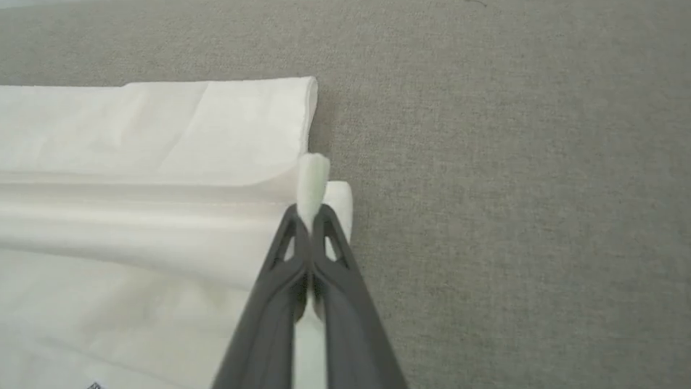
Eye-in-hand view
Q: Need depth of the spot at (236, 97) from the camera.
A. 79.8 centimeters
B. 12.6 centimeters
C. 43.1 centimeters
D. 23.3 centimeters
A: D. 23.3 centimeters
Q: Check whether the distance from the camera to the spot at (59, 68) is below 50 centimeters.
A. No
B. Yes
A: B. Yes
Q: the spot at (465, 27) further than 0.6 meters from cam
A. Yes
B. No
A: B. No
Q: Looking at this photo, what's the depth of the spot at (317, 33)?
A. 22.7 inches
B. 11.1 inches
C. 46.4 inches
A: B. 11.1 inches
